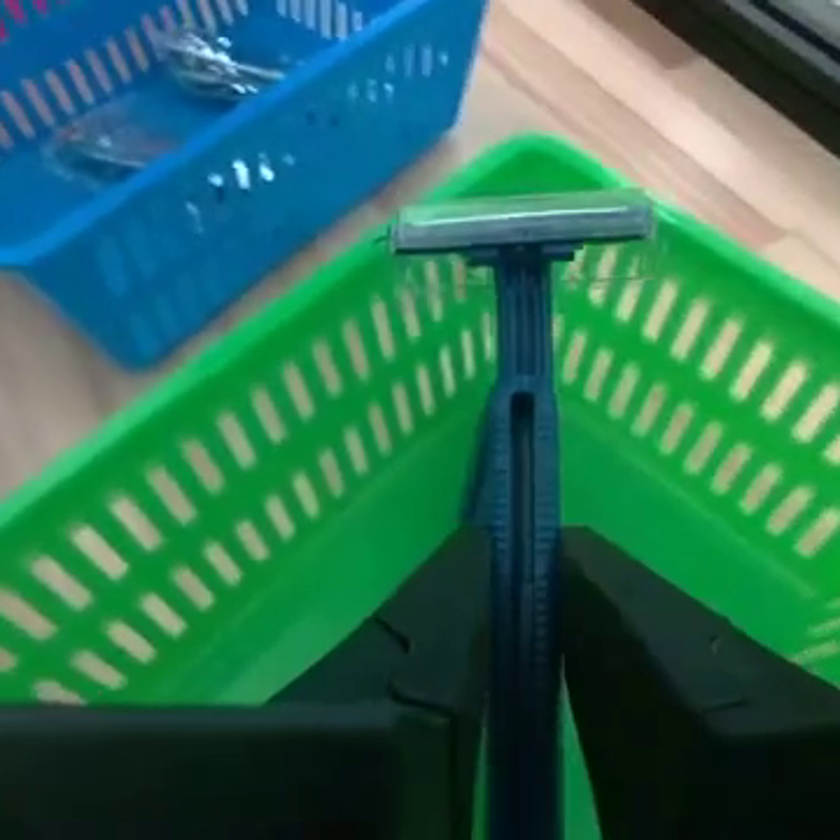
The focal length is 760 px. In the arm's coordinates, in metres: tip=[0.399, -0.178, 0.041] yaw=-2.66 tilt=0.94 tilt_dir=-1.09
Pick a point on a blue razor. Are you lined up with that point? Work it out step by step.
Blue razor: at (519, 351)
Where the gripper would land if lowered vertically: (539, 556)
Offset right in the picture ~ -0.002 m
Offset up in the picture ~ 0.028 m
Picture right, in the arm's axes = (cos(yaw), sin(yaw)) = (cos(-2.66), sin(-2.66)) = (-0.886, -0.463)
Picture up, in the arm's axes = (-sin(yaw), cos(yaw)) = (0.463, -0.886)
Move = offset right * picture right + offset up * picture up = -0.002 * (-0.886, -0.463) + 0.028 * (0.463, -0.886) = (0.015, -0.024) m
New position = tip + move = (0.399, -0.178) + (0.015, -0.024) = (0.414, -0.202) m
Distance to move = sqrt(0.015**2 + (-0.024)**2) = 0.028 m
Lined up (within 0.02 m)? 0.028 >= 0.02, so no
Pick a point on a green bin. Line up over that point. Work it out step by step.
Green bin: at (822, 444)
Where the gripper would land if lowered vertically: (539, 556)
Offset right in the picture ~ 0.056 m
Offset up in the picture ~ 0.031 m
Picture right, in the arm's axes = (cos(yaw), sin(yaw)) = (cos(-2.66), sin(-2.66)) = (-0.886, -0.463)
Picture up, in the arm's axes = (-sin(yaw), cos(yaw)) = (0.463, -0.886)
Move = offset right * picture right + offset up * picture up = 0.056 * (-0.886, -0.463) + 0.031 * (0.463, -0.886) = (-0.035, -0.053) m
New position = tip + move = (0.399, -0.178) + (-0.035, -0.053) = (0.364, -0.231) m
Distance to move = sqrt((-0.035)**2 + (-0.053)**2) = 0.064 m
Already lined up (within 0.02 m)? 0.064 >= 0.02, so no
